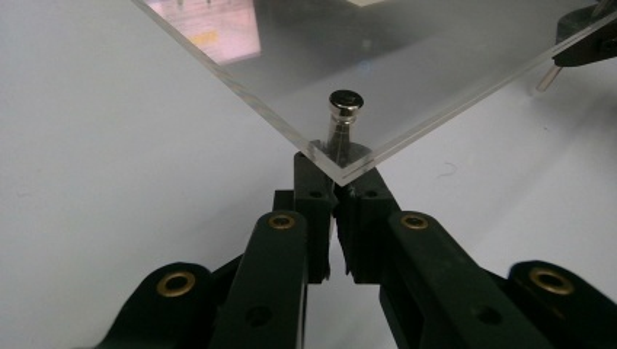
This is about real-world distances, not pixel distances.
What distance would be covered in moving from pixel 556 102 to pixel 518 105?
0.127 feet

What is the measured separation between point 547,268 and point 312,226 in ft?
0.163

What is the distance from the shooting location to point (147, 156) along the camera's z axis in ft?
0.464

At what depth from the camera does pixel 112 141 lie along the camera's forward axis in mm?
142

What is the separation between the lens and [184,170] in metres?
0.141

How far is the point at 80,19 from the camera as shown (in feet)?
0.595

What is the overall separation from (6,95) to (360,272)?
0.578 feet

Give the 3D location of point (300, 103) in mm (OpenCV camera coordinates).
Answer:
(-4, -35, 158)

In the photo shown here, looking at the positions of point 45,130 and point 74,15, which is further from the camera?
point 74,15

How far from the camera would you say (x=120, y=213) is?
125 millimetres

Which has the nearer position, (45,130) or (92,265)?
(92,265)

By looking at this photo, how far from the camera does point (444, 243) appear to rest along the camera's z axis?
0.066 metres

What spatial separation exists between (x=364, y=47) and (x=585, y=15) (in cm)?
13.8

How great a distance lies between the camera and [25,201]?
0.394 ft

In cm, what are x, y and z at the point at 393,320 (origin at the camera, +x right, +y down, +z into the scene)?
(1.9, 3.3, 7.2)

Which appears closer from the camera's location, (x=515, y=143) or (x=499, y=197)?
(x=499, y=197)

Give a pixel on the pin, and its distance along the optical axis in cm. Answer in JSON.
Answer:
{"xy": [347, 109], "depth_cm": 9.2}

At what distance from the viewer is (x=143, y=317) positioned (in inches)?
2.01
